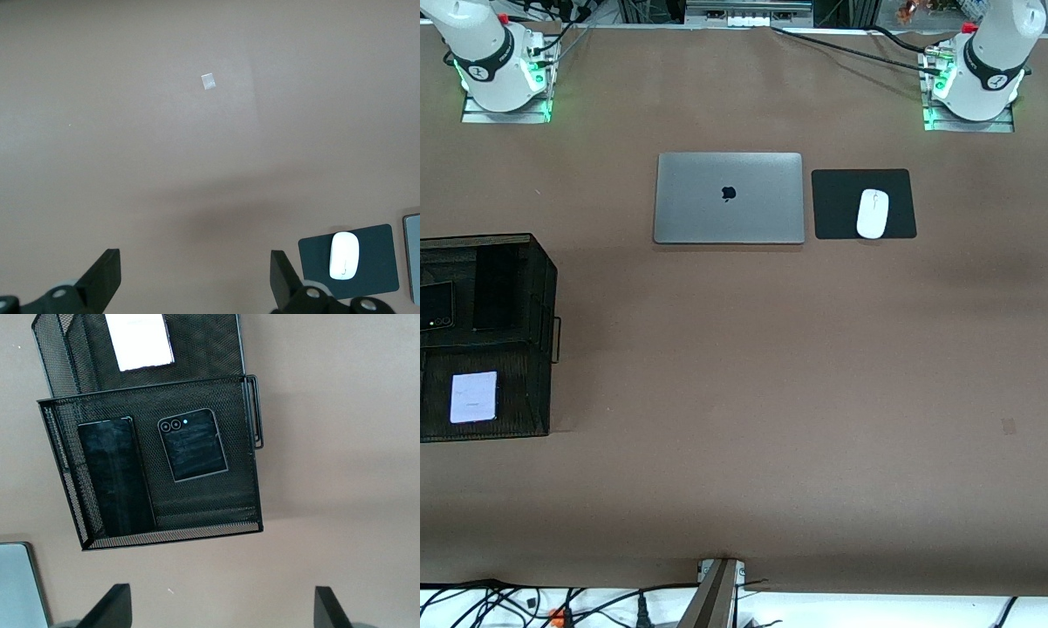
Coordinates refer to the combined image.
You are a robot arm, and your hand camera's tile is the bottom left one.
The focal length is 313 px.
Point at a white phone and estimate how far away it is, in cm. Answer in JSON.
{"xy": [140, 331], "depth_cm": 40.6}
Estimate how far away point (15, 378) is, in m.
0.502
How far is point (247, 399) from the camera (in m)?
0.375
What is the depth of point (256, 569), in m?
0.592
